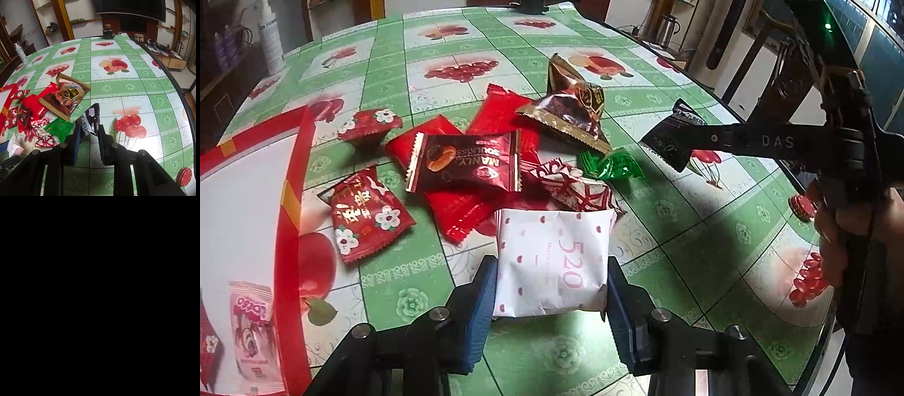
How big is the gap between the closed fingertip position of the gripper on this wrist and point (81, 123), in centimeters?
2.0

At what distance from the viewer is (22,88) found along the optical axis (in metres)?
0.278

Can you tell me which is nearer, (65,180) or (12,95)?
(65,180)

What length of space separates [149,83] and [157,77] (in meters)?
0.048

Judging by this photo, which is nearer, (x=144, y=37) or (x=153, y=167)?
(x=153, y=167)

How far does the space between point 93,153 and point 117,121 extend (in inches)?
2.86

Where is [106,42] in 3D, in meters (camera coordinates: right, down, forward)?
(0.052, -0.292, 0.427)

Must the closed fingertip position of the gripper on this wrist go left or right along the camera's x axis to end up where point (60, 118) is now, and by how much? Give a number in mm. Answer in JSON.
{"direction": "left", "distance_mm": 66}

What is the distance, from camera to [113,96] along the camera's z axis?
206 millimetres

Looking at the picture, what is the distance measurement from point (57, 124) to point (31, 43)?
188.7cm

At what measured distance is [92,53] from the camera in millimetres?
353

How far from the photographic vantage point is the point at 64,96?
18.0 cm

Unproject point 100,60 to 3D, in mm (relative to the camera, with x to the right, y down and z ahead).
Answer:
(10, -132, 306)

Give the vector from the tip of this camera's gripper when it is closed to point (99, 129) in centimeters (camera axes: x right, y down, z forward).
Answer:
(1.4, -0.8, -2.1)

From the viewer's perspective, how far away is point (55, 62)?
1.158ft

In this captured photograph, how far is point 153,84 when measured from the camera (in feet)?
0.717

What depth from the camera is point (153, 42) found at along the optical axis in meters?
1.210

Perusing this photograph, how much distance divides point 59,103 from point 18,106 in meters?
0.188

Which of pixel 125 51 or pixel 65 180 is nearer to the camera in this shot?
pixel 65 180

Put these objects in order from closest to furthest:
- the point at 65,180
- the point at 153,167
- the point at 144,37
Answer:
the point at 153,167 → the point at 65,180 → the point at 144,37

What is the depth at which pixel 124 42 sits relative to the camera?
1.375ft

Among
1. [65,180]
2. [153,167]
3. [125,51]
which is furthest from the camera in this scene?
[125,51]

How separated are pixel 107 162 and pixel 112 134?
93mm

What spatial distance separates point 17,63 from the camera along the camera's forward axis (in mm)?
952

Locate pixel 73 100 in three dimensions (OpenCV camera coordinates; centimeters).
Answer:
(-5.1, 0.5, 18.8)

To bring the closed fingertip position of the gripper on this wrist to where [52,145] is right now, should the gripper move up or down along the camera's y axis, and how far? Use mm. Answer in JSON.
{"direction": "down", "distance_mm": 46}

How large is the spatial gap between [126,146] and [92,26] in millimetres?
1613
